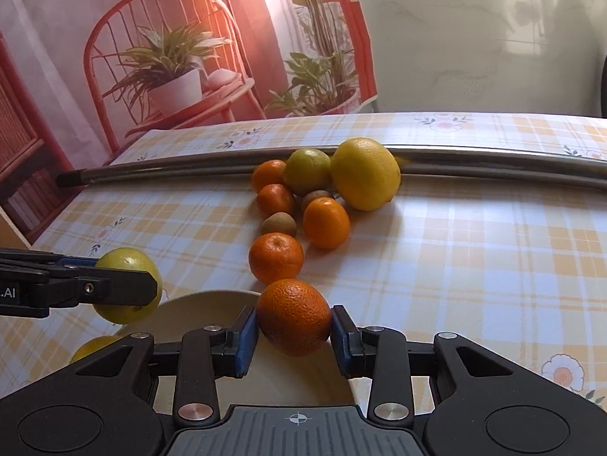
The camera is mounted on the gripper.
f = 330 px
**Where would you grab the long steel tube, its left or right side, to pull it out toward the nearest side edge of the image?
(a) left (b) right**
b

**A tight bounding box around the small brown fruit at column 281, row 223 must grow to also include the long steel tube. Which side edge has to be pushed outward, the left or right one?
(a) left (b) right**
b

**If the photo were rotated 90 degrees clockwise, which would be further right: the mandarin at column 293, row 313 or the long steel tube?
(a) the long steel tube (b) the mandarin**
a

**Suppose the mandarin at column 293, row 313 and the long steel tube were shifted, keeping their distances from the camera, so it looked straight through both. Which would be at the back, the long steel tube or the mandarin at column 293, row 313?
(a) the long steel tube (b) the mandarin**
a

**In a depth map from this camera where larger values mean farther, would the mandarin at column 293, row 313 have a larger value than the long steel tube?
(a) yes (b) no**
b

